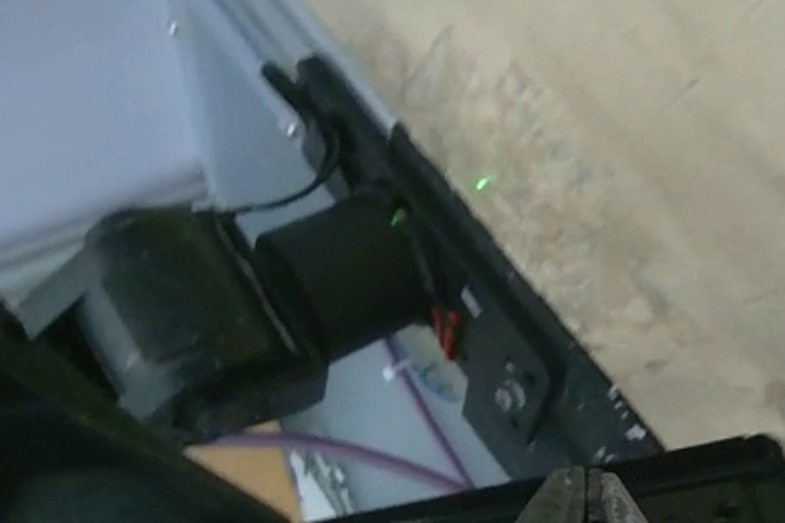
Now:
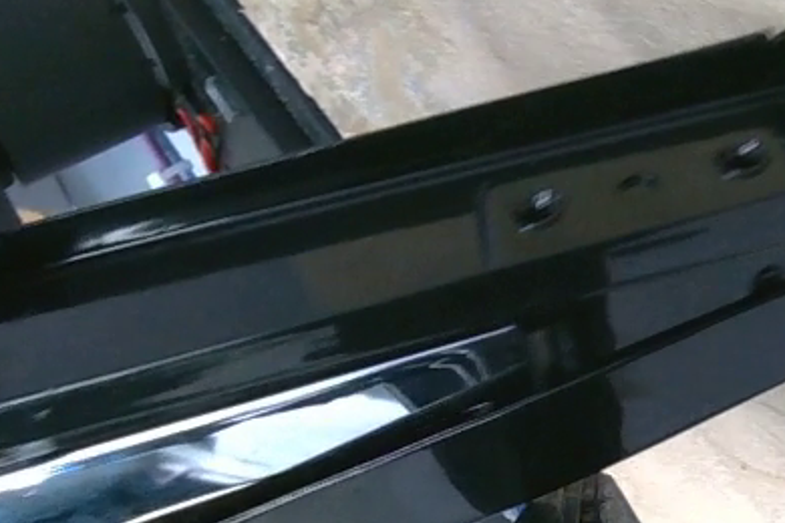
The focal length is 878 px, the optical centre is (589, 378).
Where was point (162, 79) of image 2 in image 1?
[428, 288]
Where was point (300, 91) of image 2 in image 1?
[533, 292]
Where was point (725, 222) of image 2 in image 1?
moved
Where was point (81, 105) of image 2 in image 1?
[373, 306]
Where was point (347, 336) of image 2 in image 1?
moved
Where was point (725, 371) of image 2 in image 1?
moved
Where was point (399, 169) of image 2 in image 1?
moved
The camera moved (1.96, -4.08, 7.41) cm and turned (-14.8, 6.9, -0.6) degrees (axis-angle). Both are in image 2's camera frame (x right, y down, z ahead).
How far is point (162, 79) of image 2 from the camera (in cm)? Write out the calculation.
Same point in image 1: (428, 288)
Lens distortion: small
Without the rotation = (428, 288) rotated by (14.8, -6.9, 0.6) degrees = (303, 37)
Disparity in x = 303 − 162 = 141 px
Pixels from centre = 303 − 589 = -286 px
Depth = (focal length × move right − pixels from centre × move ahead) ÷ disparity = (878 × 1.96 − (-286) × 7.41) ÷ 141 = (1720.88 − (-2119.26)) ÷ 141 = 3840.14 ÷ 141 = 27.2 cm
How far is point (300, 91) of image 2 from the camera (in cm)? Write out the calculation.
Same point in image 1: (533, 292)
Lens distortion: small
Without the rotation = (533, 292) rotated by (14.8, -6.9, 0.6) degrees = (420, 47)
Disparity in x = 420 − 300 = 120 px
Pixels from centre = 420 − 589 = -169 px
Depth = (focal length × move right − pixels from centre × move ahead) ÷ disparity = (878 × 1.96 − (-169) × 7.41) ÷ 120 = (1720.88 − (-1252.29)) ÷ 120 = 2973.17 ÷ 120 = 24.8 cm
